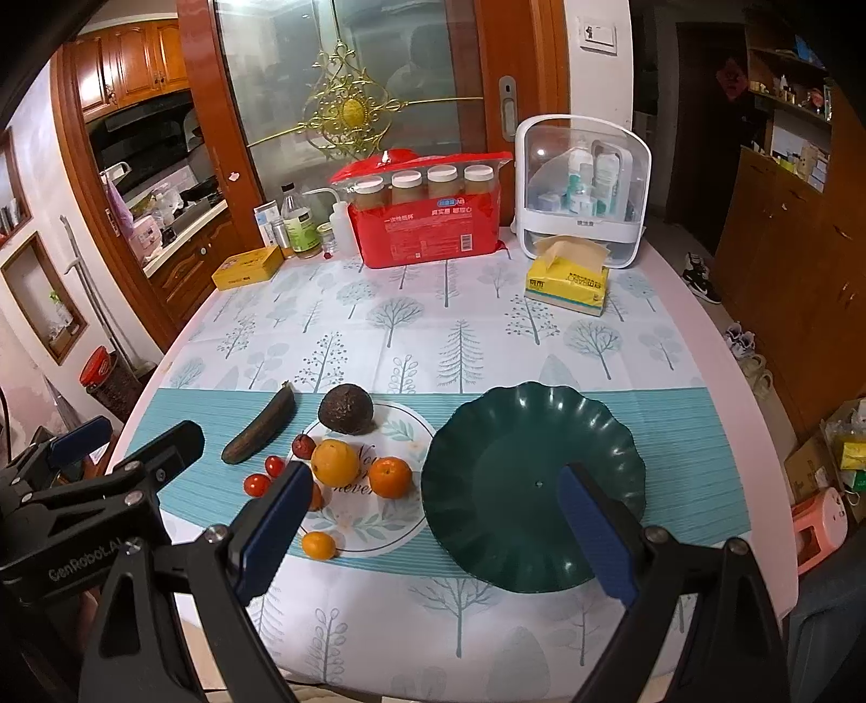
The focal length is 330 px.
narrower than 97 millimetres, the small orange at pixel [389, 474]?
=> Yep
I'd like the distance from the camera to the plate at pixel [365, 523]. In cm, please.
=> 32.1 centimetres
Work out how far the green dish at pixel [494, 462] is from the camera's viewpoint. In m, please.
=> 0.350 metres
